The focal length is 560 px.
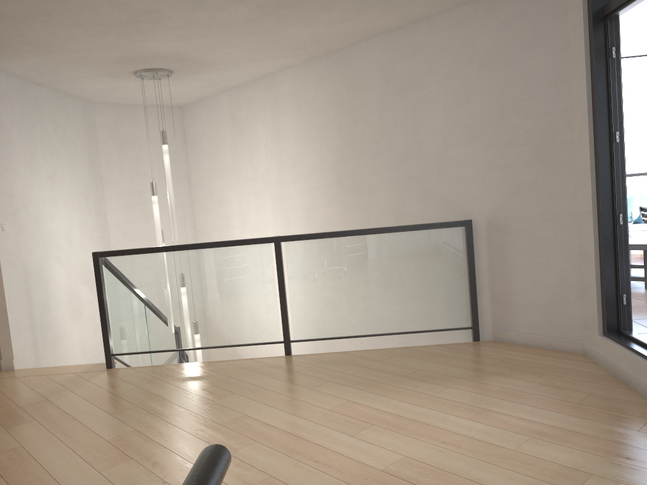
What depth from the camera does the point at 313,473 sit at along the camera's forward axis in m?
2.66

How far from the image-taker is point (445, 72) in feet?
15.1

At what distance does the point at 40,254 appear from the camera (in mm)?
5558

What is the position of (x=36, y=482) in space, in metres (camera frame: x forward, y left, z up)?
(2.82, 1.44, -1.21)

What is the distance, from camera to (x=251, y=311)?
15.4 feet

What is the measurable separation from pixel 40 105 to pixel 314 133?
2847 millimetres

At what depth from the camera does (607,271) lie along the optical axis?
145 inches

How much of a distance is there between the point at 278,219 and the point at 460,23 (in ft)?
9.84

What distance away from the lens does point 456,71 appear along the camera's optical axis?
4538 millimetres

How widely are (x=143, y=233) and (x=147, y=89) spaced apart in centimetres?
195

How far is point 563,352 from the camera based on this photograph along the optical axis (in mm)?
4112

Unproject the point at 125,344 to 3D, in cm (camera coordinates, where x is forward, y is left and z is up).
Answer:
(476, 168, -87)

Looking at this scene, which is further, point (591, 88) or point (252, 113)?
point (252, 113)

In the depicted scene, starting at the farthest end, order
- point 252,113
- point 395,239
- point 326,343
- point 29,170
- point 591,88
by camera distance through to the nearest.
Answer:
point 252,113 > point 326,343 > point 29,170 > point 395,239 > point 591,88

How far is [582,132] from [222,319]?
121 inches

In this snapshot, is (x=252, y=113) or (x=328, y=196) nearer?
(x=328, y=196)

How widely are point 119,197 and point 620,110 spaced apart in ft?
19.2

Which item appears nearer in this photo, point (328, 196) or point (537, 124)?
point (537, 124)

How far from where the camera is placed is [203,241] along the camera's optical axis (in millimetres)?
7852

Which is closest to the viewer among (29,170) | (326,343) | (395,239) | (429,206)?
(395,239)

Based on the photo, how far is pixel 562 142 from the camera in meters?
3.98

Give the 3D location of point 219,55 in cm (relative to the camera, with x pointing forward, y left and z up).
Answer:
(528, 98, 177)

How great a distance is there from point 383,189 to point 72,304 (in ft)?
11.8
